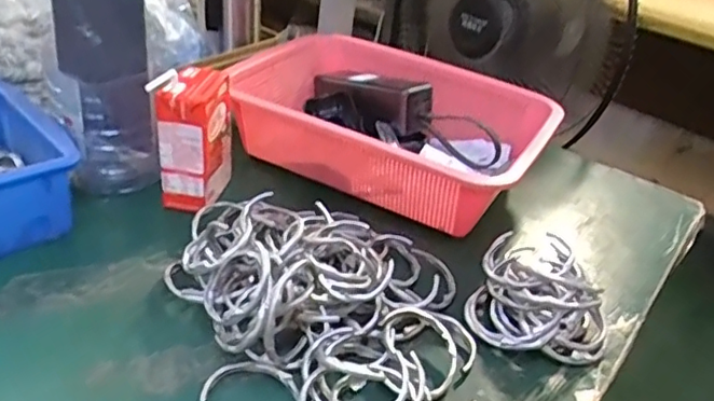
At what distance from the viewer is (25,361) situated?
0.395 m

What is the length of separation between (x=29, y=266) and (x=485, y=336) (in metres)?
0.334

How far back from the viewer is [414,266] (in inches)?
20.40

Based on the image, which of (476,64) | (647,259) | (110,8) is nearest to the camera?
(110,8)

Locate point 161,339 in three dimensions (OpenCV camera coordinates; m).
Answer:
(-0.131, 0.093, 0.428)

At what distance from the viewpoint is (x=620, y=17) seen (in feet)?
2.267

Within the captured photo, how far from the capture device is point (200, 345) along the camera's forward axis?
1.395 ft

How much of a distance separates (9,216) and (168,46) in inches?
11.87

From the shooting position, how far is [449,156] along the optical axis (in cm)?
62.5

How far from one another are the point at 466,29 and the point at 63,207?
0.559 metres

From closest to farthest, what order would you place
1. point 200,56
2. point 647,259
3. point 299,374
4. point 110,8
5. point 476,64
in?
point 299,374 → point 110,8 → point 647,259 → point 200,56 → point 476,64

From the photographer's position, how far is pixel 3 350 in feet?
1.306

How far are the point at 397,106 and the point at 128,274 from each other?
29.2 centimetres

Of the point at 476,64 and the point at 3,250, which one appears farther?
the point at 476,64

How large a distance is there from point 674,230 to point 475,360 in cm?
29.0

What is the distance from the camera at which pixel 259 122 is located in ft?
1.918

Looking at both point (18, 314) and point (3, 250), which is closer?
point (18, 314)

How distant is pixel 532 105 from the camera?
64.0cm

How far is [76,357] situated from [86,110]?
0.694ft

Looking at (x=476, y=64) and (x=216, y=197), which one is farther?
(x=476, y=64)

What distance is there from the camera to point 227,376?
40.3 cm

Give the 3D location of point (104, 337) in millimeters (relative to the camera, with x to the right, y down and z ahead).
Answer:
(-167, 91, 421)

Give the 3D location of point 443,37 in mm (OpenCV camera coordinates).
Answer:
(123, -232, 907)
